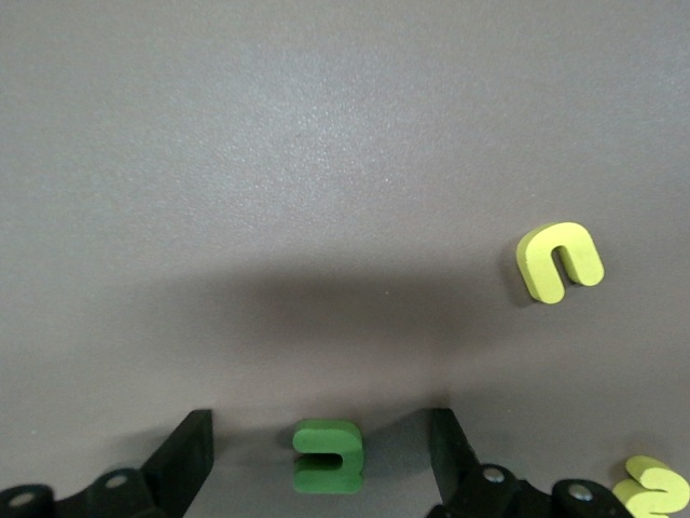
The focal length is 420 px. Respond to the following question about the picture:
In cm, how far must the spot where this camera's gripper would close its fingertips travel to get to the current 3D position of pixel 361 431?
2.3

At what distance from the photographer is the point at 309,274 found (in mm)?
141

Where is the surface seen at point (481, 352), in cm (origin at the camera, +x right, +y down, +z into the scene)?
(4.6, 3.1, 14.5)

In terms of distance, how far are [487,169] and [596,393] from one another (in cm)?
8.9

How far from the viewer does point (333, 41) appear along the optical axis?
0.134 meters

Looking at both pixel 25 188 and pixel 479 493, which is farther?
pixel 25 188

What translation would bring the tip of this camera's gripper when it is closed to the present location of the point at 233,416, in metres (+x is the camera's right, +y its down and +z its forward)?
(-0.030, -0.009, -0.020)

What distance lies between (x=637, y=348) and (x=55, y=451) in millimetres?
207

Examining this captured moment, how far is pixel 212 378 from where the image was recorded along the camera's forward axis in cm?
14.3

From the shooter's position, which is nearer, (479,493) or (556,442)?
(479,493)

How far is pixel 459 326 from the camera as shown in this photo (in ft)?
0.473

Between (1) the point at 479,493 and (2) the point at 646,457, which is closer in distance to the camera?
(1) the point at 479,493

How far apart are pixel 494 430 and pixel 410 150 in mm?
102

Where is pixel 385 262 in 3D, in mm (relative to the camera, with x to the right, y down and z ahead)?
(12, 0, 141)

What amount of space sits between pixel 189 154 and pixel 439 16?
9.3cm

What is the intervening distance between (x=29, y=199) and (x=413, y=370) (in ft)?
0.460

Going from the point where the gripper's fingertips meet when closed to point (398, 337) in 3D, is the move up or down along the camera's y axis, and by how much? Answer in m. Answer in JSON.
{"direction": "up", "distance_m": 0.037}

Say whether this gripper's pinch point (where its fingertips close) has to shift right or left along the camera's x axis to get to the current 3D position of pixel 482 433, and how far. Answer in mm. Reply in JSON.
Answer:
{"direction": "right", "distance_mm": 58}

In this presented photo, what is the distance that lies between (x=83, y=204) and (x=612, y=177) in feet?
0.582

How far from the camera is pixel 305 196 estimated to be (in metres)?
0.138

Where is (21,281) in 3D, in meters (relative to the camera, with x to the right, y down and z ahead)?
(-0.109, 0.006, 0.138)

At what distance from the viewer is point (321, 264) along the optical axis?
0.141m

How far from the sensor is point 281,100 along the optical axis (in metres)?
0.135

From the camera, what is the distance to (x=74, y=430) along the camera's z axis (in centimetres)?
14.3

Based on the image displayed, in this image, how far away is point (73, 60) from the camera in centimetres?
13.2
